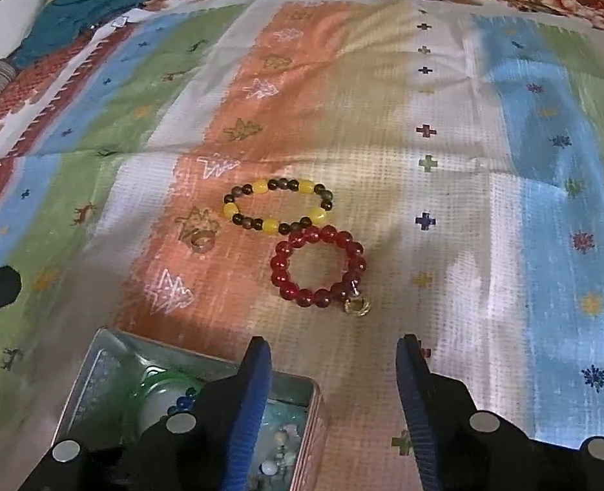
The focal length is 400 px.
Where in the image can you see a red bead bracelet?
(279,266)

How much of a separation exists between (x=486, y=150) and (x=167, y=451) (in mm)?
359

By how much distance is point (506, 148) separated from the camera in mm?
339

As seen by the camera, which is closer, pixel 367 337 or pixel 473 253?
pixel 367 337

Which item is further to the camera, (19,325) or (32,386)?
(19,325)

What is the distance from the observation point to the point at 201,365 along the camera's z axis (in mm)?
214

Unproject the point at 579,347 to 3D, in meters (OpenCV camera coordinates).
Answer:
(0.199, 0.073, 0.229)

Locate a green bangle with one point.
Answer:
[160,385]

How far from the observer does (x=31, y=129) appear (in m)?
0.498

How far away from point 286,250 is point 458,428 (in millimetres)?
239

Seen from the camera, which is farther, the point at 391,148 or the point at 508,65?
the point at 508,65

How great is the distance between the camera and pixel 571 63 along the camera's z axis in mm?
422

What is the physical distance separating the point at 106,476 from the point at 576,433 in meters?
0.265

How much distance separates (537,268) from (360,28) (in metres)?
0.408

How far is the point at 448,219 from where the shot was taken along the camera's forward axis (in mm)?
302

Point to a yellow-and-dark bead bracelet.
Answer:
[302, 185]

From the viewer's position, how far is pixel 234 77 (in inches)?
18.05

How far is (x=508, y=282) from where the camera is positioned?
265 mm

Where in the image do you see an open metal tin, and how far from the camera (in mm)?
(102, 356), 216 mm

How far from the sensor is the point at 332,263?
0.299 metres

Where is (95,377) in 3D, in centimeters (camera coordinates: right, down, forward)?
(-12.7, 7.8, 20.9)
